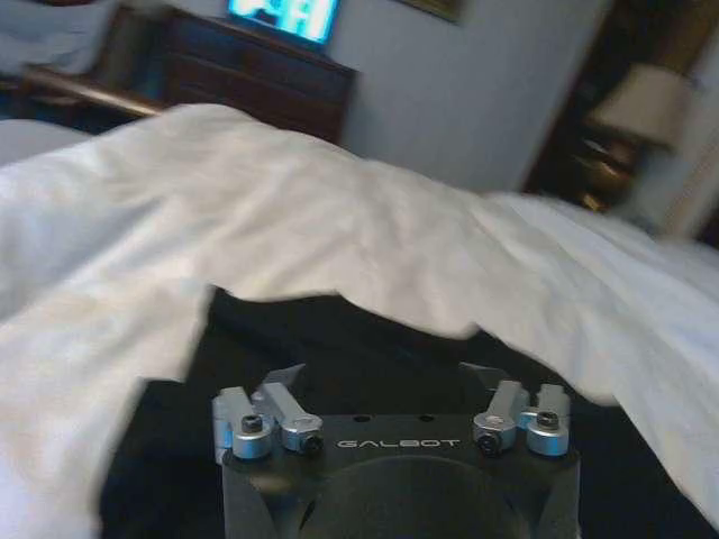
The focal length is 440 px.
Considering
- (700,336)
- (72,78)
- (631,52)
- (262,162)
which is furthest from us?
(631,52)

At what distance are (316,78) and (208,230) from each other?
243.8 cm

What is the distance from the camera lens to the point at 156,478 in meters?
0.250

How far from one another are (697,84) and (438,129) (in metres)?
1.621

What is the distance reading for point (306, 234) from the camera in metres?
0.646

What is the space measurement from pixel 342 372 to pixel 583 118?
3516mm

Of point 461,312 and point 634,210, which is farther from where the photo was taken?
point 634,210

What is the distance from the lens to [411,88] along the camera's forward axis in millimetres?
3253

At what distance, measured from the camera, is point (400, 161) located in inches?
136.23

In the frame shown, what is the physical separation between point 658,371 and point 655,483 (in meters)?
0.296

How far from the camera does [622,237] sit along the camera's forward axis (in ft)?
3.770

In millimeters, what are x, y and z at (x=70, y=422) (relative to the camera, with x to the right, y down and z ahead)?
(-177, 90, 267)

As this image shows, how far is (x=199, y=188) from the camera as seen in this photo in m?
0.671

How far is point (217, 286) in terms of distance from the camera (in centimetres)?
45.6

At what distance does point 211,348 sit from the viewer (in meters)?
0.364

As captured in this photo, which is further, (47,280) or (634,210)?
(634,210)

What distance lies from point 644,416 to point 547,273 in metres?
0.389

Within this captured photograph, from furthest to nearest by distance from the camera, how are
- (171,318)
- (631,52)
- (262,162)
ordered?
1. (631,52)
2. (262,162)
3. (171,318)

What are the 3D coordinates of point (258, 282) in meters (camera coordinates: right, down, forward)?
(-0.113, 0.008, 0.488)

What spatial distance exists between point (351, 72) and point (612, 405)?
2.638m

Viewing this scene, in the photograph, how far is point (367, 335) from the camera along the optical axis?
1.493 feet

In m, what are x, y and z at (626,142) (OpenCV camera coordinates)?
(1.362, -0.686, 2.264)
